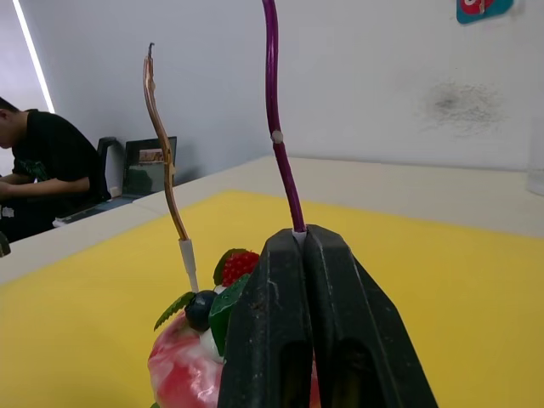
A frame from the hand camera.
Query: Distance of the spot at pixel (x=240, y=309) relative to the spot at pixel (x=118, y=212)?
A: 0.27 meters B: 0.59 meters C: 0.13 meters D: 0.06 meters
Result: B
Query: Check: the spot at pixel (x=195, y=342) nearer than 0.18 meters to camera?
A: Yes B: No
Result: A
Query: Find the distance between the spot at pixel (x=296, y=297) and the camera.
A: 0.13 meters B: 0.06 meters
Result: B
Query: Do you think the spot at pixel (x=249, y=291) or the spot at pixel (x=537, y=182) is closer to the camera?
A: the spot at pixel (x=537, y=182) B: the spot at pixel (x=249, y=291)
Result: B
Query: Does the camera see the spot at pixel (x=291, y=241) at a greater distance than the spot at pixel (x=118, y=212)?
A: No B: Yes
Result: A
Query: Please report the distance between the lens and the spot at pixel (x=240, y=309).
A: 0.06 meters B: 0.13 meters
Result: A
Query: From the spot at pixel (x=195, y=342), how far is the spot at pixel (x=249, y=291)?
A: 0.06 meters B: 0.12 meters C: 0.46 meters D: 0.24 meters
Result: A
